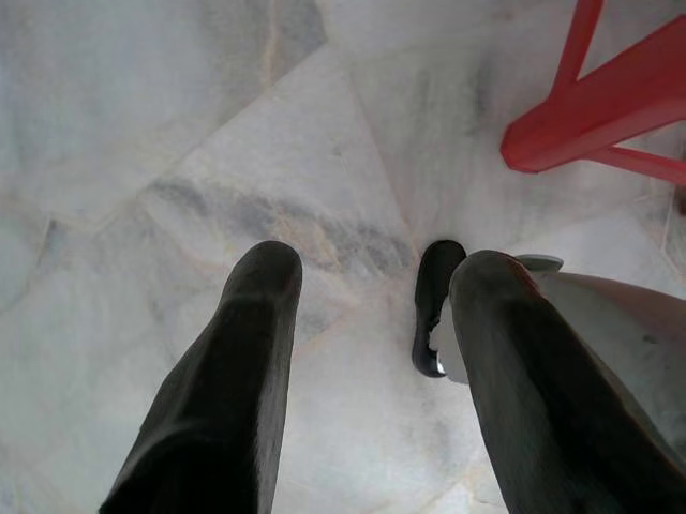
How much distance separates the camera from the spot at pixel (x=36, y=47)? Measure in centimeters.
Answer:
About 63.0 cm from the camera.
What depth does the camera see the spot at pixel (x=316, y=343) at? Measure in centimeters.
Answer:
I'd estimate 65.2 cm.
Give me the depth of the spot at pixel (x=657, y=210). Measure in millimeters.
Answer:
649 mm or so.
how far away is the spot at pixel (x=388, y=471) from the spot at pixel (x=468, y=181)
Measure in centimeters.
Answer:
Close to 45.5 cm.
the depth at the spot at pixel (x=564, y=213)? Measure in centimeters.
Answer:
64.4 cm.
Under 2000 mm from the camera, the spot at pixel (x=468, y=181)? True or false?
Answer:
true
